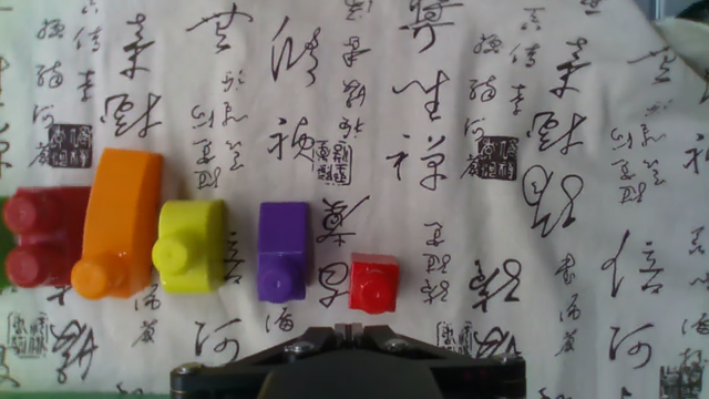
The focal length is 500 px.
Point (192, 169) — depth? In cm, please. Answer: roughly 35.0 cm
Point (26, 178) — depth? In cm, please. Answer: roughly 34.7 cm
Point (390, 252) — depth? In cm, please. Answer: roughly 35.5 cm
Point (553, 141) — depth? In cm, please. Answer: roughly 35.4 cm
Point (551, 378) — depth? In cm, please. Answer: roughly 36.1 cm
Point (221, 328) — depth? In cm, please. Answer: roughly 35.2 cm
